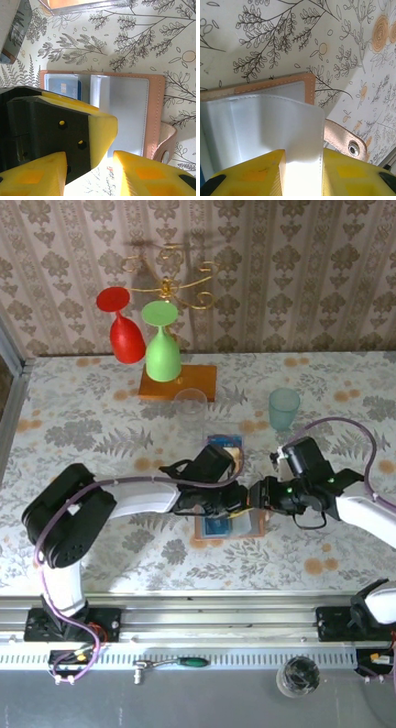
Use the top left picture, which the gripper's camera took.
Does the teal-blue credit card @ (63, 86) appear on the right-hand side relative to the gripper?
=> No
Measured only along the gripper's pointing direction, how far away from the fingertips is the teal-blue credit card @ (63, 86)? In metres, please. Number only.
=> 0.109
